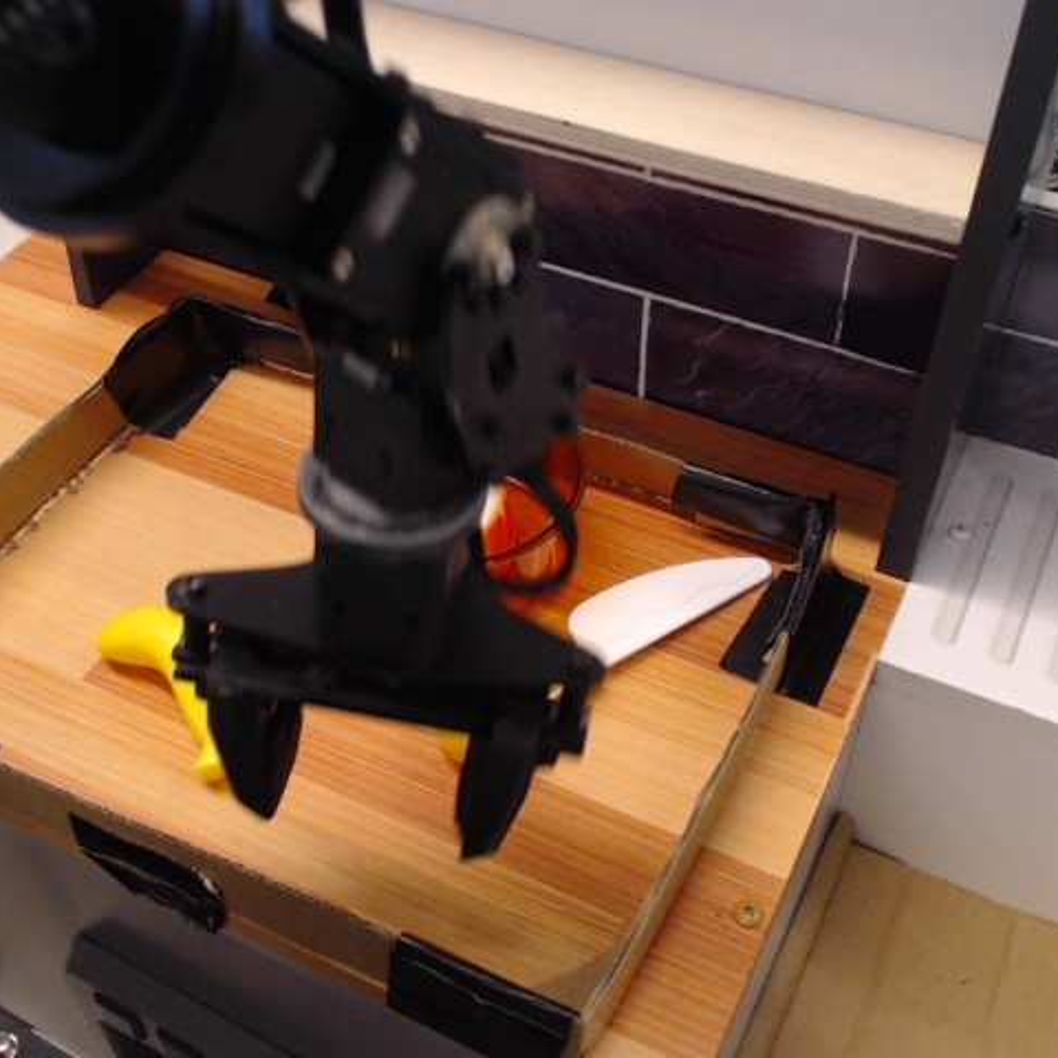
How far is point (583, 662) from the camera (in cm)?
30.8
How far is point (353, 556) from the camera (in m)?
0.282
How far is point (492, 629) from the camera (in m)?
0.313
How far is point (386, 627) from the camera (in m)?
0.295
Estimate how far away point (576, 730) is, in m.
0.316
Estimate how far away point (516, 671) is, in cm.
30.4
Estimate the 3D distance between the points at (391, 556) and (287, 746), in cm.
10.4
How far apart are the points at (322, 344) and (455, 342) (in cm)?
3.6
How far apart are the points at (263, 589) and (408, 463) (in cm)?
7.4
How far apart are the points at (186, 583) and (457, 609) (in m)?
0.064
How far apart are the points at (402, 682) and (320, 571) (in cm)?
4.6
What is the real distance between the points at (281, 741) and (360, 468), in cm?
10.4
